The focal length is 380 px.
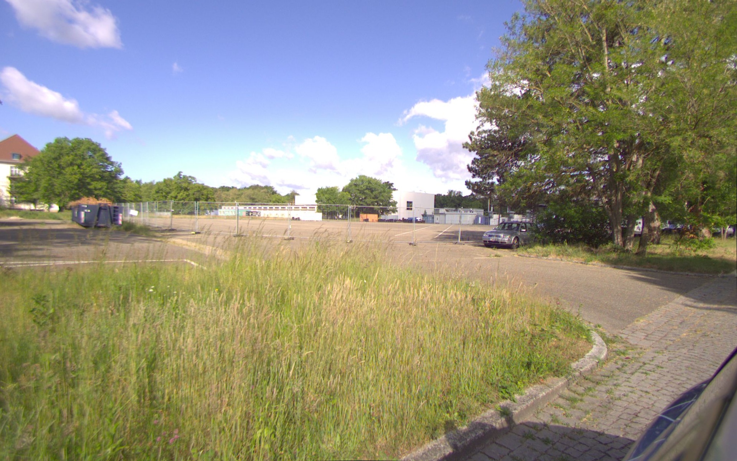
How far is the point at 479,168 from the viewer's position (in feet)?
90.5

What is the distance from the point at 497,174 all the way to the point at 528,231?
825 centimetres

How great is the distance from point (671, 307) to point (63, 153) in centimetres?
7820

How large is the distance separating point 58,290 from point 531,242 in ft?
60.1

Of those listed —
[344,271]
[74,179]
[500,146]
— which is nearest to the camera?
[344,271]

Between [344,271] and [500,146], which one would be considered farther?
[500,146]

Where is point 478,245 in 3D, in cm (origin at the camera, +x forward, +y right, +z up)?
(2075, 629, -102)

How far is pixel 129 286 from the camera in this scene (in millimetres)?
4417

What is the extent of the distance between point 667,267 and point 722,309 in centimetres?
693

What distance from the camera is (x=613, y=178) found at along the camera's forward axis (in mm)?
16088

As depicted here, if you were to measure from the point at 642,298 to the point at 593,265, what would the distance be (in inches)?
232

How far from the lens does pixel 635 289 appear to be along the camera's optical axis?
8636mm

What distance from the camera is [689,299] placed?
8118 millimetres

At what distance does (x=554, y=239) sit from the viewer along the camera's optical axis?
1762 centimetres

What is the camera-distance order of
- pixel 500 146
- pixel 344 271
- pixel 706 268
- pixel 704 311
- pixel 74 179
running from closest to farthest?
1. pixel 344 271
2. pixel 704 311
3. pixel 706 268
4. pixel 500 146
5. pixel 74 179

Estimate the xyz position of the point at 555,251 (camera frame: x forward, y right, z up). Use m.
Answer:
(16.01, 8.05, -1.04)

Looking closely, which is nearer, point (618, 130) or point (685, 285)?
point (685, 285)

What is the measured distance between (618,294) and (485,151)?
17301 millimetres

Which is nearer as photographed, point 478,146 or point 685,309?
point 685,309

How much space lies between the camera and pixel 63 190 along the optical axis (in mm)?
60398

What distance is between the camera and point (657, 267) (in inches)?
504

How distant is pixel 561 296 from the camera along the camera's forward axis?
25.4 feet

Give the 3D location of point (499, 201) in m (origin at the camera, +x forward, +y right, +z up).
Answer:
(24.95, 8.94, 1.51)
